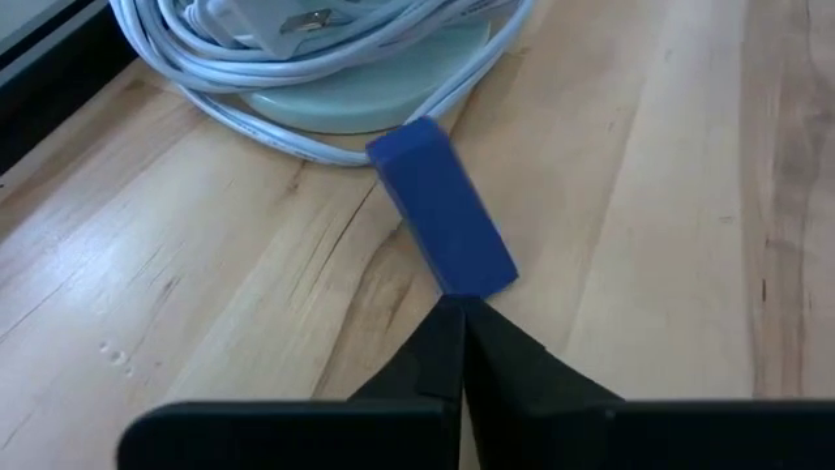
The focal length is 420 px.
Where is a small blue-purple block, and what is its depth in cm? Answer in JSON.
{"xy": [442, 226], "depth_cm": 11.0}
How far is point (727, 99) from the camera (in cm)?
13.8
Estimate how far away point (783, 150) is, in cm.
12.5
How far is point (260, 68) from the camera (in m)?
0.13
